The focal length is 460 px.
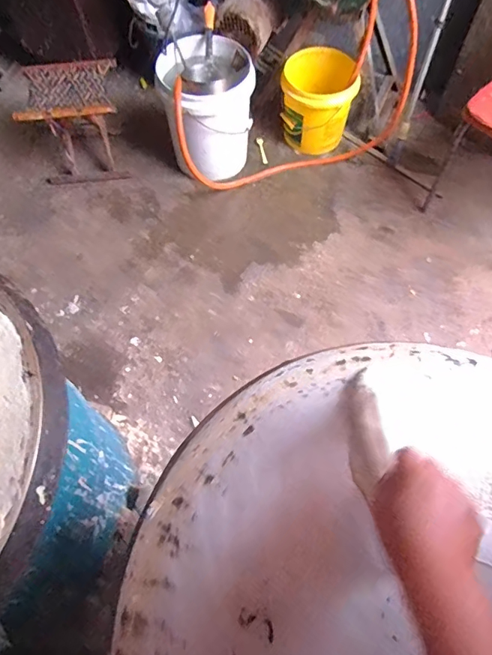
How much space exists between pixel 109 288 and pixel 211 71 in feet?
2.575

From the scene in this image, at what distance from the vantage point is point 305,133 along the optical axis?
1666mm

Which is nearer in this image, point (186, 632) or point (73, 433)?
point (186, 632)

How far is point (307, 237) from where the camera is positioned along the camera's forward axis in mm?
1609

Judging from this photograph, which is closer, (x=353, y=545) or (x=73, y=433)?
(x=353, y=545)

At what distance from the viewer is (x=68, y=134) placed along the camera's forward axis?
162.5 cm

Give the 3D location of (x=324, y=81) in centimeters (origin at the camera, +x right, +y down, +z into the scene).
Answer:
(26.8, -84.3, 156.2)

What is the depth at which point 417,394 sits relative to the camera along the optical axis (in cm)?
55.1

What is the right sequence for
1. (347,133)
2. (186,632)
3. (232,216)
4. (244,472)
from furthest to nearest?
(347,133) > (232,216) > (244,472) > (186,632)

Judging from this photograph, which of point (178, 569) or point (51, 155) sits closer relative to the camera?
point (178, 569)

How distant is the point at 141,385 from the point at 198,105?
2.923 ft

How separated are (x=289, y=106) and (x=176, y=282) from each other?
0.746 meters

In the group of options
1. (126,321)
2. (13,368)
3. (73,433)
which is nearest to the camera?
(13,368)

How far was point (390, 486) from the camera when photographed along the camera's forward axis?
1.247 feet

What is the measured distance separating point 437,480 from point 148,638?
31.3 cm

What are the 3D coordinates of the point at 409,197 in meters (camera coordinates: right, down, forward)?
(0.619, -0.492, 1.726)

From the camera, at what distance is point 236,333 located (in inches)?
56.01

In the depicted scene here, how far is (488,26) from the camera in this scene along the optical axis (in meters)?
1.558

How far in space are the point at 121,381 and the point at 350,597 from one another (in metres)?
1.025

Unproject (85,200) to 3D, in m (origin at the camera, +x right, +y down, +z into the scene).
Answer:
(-0.587, -0.464, 1.667)

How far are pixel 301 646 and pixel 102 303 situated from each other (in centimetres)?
122.4

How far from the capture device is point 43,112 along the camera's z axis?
143.9 centimetres

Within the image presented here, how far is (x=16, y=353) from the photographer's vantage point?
1.988 ft
